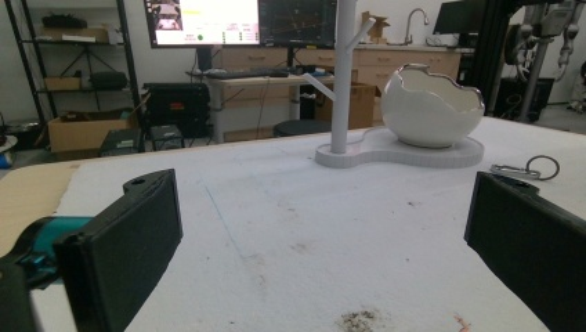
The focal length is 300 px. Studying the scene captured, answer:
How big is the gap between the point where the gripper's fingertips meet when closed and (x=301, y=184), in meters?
0.22

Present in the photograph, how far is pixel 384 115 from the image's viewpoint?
0.42 m

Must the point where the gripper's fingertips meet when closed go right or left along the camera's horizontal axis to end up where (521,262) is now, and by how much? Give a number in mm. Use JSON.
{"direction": "right", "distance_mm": 47}

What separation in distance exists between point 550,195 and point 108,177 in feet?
1.58

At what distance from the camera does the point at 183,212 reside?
0.886 feet

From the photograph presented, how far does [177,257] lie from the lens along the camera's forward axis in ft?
0.69

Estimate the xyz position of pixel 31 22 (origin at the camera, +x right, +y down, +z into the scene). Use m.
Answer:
(-2.176, -1.188, 2.477)

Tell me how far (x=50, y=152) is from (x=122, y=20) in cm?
122.8

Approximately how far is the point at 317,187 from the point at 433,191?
0.403ft

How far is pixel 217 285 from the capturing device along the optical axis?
187 mm

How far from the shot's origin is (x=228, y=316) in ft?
0.55

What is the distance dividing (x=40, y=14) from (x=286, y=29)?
2177 mm

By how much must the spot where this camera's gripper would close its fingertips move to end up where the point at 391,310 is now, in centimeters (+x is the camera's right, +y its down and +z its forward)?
(4.7, 7.5, 5.7)

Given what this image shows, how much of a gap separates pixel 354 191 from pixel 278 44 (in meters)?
1.77

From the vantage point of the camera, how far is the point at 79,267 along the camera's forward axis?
50 millimetres

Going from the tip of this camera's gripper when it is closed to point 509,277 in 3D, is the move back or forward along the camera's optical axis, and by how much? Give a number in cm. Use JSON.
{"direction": "back", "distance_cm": 3.6}

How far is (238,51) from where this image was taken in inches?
98.50

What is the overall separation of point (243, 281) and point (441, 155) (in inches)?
12.10

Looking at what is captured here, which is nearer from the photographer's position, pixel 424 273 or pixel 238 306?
pixel 238 306

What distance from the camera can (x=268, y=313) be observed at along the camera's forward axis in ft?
0.55

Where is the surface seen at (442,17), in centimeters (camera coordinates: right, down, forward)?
(164.4, -163.2, 326.8)

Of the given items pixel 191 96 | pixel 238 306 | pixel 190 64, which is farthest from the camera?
pixel 190 64

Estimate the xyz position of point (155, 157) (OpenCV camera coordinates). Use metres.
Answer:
(-0.186, -0.012, 0.404)

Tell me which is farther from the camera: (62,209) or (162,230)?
(62,209)

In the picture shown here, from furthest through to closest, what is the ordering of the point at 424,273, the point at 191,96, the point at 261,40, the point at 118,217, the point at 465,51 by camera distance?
1. the point at 465,51
2. the point at 191,96
3. the point at 261,40
4. the point at 424,273
5. the point at 118,217

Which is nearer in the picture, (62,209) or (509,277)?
(509,277)

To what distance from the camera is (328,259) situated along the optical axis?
213 millimetres
